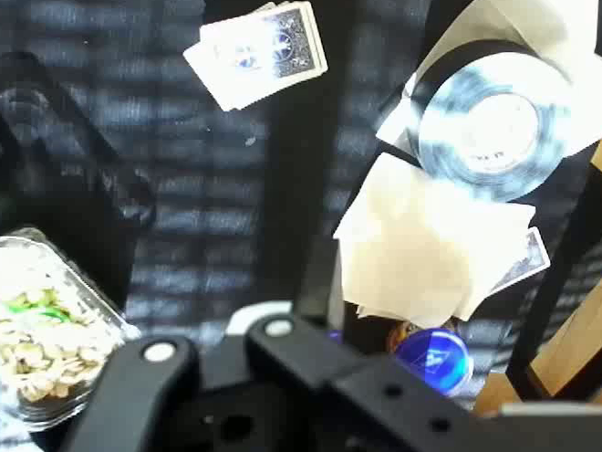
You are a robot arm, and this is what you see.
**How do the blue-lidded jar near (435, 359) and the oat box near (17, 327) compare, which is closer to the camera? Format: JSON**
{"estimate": "oat box"}

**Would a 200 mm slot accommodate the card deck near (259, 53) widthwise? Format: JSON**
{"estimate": true}

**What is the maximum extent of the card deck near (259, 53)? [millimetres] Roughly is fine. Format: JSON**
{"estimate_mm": 110}

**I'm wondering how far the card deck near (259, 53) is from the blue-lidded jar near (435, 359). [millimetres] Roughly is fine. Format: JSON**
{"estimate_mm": 379}

